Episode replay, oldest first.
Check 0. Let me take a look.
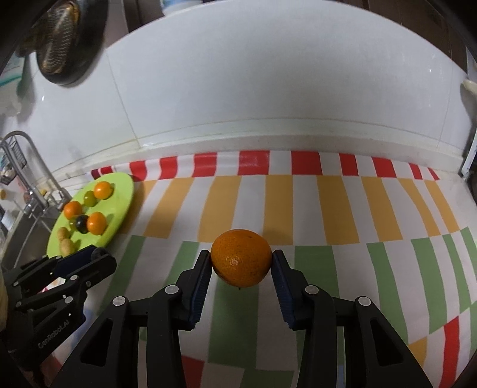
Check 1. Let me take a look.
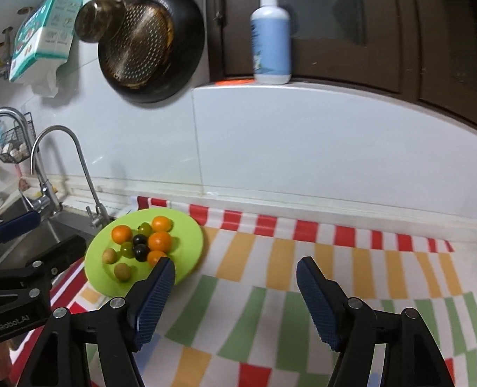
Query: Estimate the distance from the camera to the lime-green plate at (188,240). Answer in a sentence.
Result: The camera is 35.3cm from the lime-green plate at (188,240).
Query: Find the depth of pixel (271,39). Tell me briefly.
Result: Somewhere near 26.0cm.
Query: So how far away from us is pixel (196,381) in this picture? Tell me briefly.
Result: About 16.7cm from the camera.
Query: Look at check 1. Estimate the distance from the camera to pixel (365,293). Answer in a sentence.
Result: The camera is 25.4cm from pixel (365,293).
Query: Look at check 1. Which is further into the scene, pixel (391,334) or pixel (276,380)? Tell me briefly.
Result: Looks like pixel (276,380).
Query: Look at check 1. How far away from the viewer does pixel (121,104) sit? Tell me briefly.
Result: 36.7cm, roughly.
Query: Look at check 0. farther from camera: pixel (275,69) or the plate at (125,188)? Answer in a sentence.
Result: The plate at (125,188) is farther.
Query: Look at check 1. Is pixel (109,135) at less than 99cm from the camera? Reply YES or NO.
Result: YES
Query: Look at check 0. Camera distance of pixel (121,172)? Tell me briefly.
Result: Roughly 28.4cm from the viewpoint.
